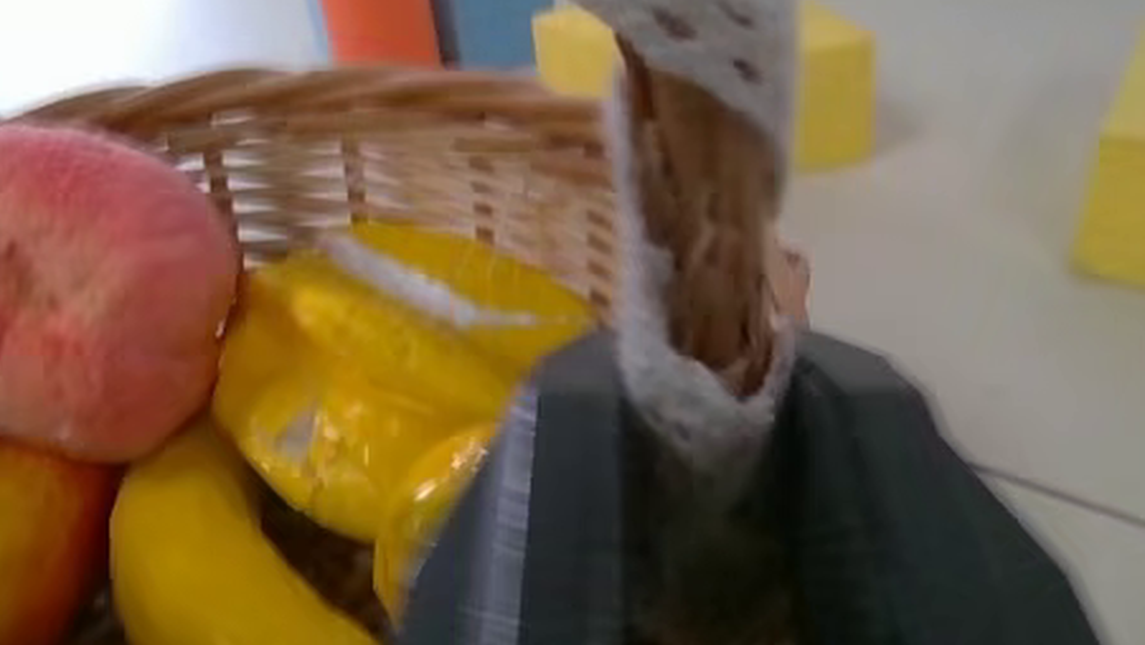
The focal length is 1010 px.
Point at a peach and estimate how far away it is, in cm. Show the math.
Pixel: (62, 265)
Edges: (15, 438), (106, 137)
Size in pixels = sqrt((106 - 15)^2 + (438 - 137)^2) = 314 px
True size ≈ 6.2 cm
Depth = focal length * true size / size in pixels = 1010 * 6.2 / 314 = 19.9 cm
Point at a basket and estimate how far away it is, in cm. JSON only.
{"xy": [496, 161], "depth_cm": 24.4}
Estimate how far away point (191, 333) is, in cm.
20.1
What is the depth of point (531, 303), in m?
0.21
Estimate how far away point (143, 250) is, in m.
0.19
